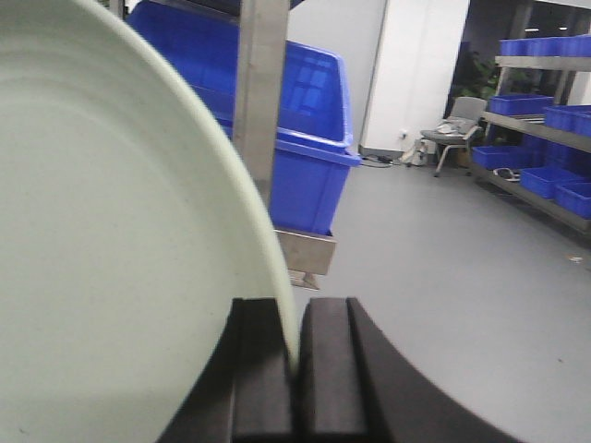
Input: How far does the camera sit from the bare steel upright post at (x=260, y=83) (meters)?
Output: 0.62
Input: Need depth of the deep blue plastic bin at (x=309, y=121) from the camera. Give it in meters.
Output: 1.02
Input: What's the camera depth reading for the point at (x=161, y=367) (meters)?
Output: 0.15
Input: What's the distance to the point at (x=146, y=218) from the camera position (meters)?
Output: 0.15
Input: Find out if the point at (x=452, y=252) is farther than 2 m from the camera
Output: Yes
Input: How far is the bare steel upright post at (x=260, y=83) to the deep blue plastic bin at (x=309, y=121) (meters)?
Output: 0.41
